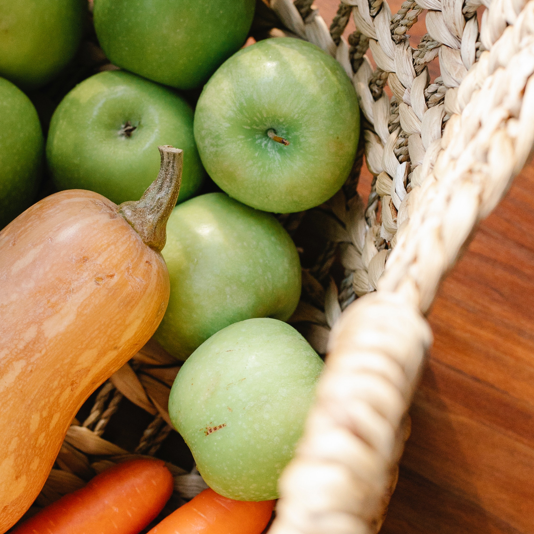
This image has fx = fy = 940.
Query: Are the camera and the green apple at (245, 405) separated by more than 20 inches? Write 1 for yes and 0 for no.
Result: 0
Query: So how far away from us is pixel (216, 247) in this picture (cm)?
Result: approximately 42.9 centimetres
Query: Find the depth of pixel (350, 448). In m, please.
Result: approximately 0.238 metres
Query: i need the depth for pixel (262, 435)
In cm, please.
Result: approximately 38.7 centimetres
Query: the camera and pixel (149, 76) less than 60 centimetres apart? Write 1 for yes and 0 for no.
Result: 1
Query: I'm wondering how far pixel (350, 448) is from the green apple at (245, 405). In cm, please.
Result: approximately 15.2 centimetres
